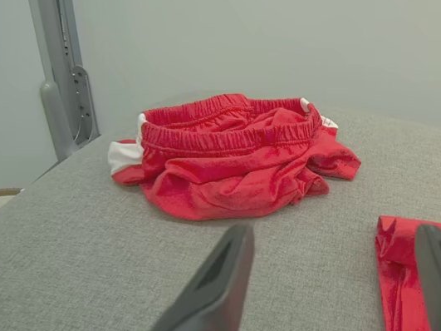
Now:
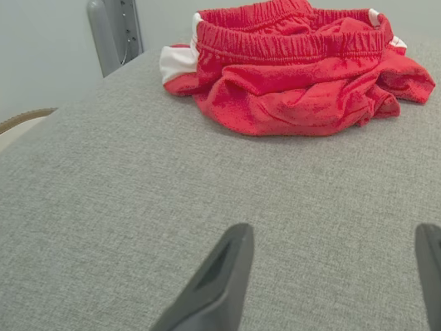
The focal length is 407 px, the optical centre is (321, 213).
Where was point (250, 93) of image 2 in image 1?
[191, 183]
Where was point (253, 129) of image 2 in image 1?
[195, 215]
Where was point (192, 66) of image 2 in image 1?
[138, 160]
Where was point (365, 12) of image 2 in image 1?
[297, 101]
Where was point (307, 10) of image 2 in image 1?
[244, 103]
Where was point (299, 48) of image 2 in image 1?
[234, 142]
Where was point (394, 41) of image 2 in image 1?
[327, 123]
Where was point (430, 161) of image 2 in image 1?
[355, 234]
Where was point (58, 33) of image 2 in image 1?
[12, 115]
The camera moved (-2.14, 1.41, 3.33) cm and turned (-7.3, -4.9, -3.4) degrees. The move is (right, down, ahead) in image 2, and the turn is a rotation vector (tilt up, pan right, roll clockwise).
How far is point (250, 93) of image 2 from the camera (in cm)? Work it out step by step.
Match in image 1: (191, 183)
Lens distortion: small
With the camera's turn undone = (191, 183) rotated by (7.3, 4.9, 3.4) degrees = (230, 125)
Parallax in y = 125 − 93 = 32 px
Pixels from centre = 125 − 213 = -88 px
Depth = (focal length × move down − pixels from centre × move ahead) / parallax = (407 × 1.41 − (-88) × 3.33) / 32 = (573.87 − (-293.04)) / 32 = 866.91 / 32 = 27.1 cm
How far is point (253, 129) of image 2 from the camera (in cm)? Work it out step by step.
Match in image 1: (195, 215)
Lens distortion: small
With the camera's turn undone = (195, 215) rotated by (7.3, 4.9, 3.4) degrees = (233, 157)
Parallax in y = 157 − 129 = 28 px
Pixels from centre = 157 − 213 = -56 px
Depth = (focal length × move down − pixels from centre × move ahead) / parallax = (407 × 1.41 − (-56) × 3.33) / 28 = (573.87 − (-186.48)) / 28 = 760.35 / 28 = 27.2 cm
